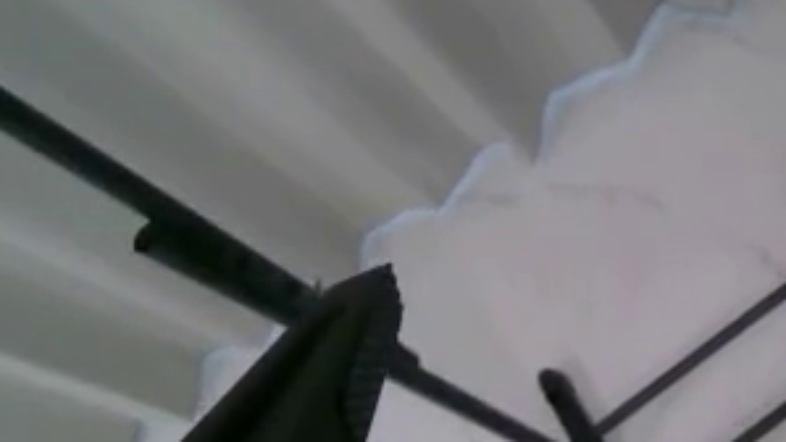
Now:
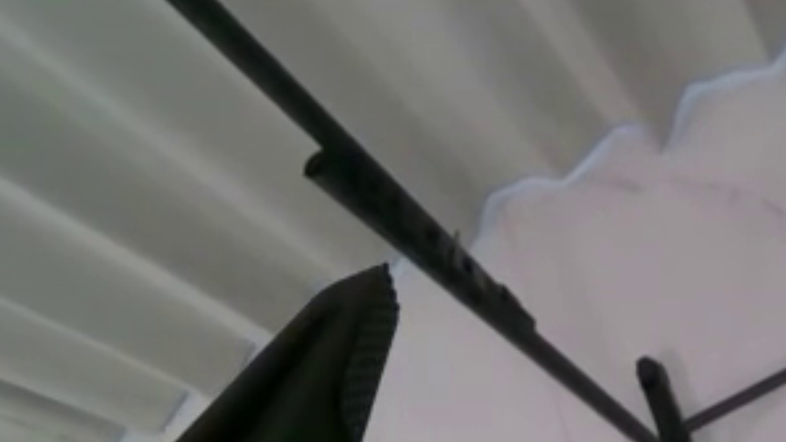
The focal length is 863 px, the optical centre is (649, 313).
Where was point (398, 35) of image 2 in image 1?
[237, 83]
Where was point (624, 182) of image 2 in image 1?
[500, 198]
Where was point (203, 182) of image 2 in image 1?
[53, 265]
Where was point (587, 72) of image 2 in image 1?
[443, 93]
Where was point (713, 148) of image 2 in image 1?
[583, 151]
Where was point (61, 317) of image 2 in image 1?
out of view
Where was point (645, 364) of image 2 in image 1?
[548, 376]
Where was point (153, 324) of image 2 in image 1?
[24, 422]
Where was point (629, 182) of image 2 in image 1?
[505, 197]
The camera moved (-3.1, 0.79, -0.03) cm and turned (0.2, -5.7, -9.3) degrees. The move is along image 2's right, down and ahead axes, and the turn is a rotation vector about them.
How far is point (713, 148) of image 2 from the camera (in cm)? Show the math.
Match in image 1: (583, 151)
Lens distortion: small
Without the rotation = (583, 151) rotated by (-0.2, 5.7, 9.3) degrees = (695, 153)
Parallax in x = 695 - 713 = -18 px
Pixels from centre = 695 - 649 = 46 px
Depth = (focal length * move right - pixels from centre * move ahead) / parallax = (863 * (-3.1) - 46 * (-0.03)) / (-18) = (-2675.3 - (-1.38)) / (-18) = -2673.92 / (-18) = 148.6 cm
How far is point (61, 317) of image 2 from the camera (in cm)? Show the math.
Match in image 1: out of view, so can't triangulate
Depth by eye ~ 135.4 cm
